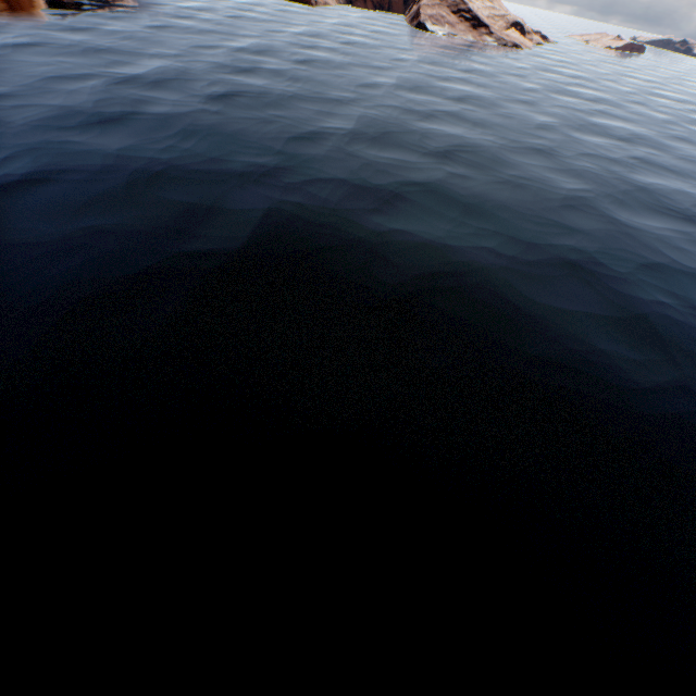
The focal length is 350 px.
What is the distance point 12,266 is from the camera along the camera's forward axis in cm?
1334

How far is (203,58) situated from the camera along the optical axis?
124ft

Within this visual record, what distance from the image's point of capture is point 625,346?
602 inches

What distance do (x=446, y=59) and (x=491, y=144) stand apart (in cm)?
4241

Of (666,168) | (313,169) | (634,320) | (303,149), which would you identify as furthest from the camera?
(666,168)

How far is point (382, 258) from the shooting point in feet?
56.1

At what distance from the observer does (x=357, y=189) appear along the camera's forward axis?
21766 mm

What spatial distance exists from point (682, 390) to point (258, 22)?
77504 mm

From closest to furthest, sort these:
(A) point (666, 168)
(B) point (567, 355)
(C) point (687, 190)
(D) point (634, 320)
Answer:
(B) point (567, 355) < (D) point (634, 320) < (C) point (687, 190) < (A) point (666, 168)

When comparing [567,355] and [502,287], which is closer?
[567,355]

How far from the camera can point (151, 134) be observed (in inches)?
909

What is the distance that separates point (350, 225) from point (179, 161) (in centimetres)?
1155

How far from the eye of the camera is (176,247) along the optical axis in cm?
1548

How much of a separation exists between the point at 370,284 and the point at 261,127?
1934 centimetres

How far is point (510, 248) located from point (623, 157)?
27.8m

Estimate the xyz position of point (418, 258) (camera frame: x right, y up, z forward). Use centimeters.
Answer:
(353, 452, 1753)

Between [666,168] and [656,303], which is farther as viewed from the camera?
[666,168]

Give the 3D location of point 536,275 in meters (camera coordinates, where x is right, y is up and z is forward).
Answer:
(9.82, 3.76, 18.11)

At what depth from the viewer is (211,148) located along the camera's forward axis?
75.2 ft

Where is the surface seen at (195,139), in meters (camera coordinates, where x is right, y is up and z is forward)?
(-10.30, 14.04, 23.47)

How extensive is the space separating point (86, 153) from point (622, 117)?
208 ft

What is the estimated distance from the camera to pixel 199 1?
6481cm

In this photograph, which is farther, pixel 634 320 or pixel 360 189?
pixel 360 189
